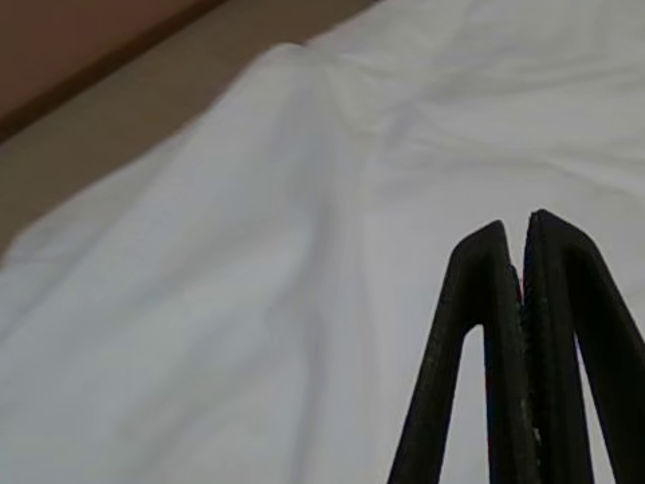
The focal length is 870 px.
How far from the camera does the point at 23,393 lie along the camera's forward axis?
0.417 meters

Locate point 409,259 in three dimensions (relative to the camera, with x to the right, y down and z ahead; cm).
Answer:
(5.4, 1.1, 52.4)

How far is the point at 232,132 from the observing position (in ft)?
1.900

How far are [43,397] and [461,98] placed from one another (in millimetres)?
445

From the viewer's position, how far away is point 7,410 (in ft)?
1.355

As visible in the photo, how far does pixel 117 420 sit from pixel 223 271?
10.1cm

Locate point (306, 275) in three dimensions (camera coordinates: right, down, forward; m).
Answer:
(-0.007, 0.019, 0.483)

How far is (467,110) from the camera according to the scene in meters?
0.717

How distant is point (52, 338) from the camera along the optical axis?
1.436ft

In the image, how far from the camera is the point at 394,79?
0.746 meters

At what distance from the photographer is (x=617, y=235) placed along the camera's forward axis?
0.610 meters

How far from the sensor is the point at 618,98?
79.5cm

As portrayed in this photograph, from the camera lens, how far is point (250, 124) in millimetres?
592

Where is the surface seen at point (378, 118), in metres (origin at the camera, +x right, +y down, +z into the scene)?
(0.044, -0.092, 0.657)
